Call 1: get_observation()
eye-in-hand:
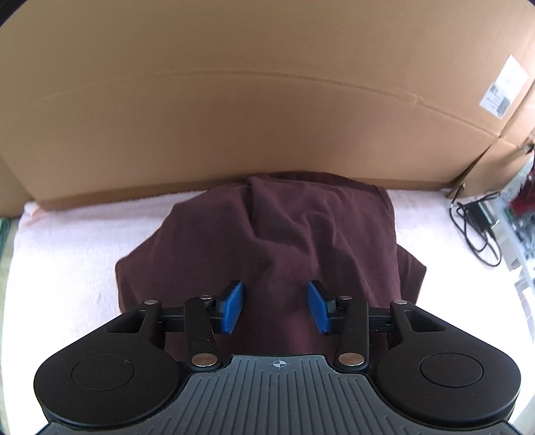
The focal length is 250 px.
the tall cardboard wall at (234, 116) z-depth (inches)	8.1
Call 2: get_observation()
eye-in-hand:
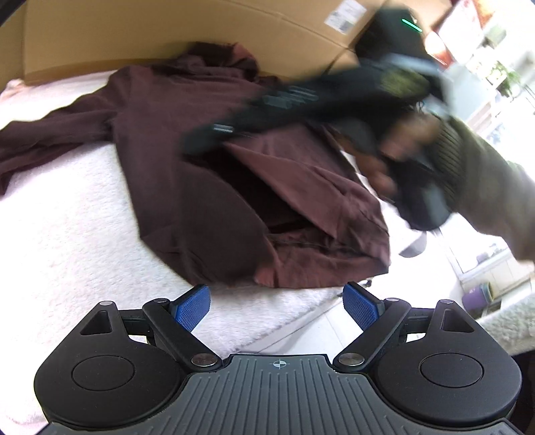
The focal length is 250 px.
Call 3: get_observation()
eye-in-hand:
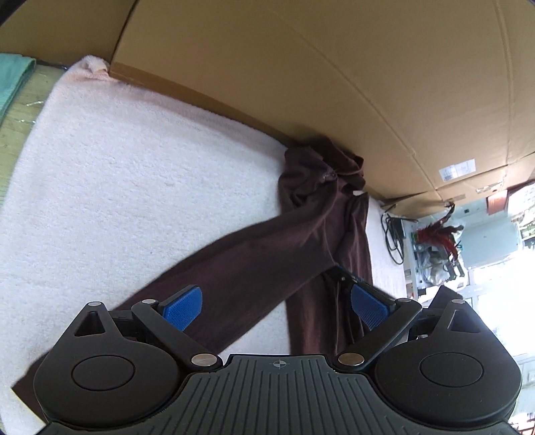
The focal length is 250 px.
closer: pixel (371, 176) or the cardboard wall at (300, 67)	cardboard wall at (300, 67)
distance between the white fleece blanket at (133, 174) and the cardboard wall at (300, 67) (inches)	8.3
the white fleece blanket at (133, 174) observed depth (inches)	8.9
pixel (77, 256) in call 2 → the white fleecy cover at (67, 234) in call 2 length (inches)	1.0
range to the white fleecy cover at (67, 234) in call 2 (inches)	6.8
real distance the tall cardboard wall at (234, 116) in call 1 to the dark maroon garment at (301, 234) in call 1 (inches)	4.9
